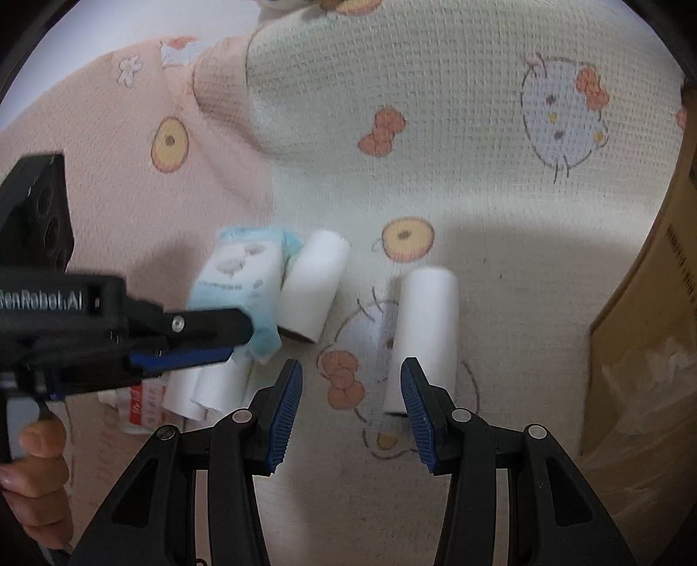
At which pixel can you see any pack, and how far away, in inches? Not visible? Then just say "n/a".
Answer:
[239, 278], 7.6 inches
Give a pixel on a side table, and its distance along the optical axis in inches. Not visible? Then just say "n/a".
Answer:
n/a
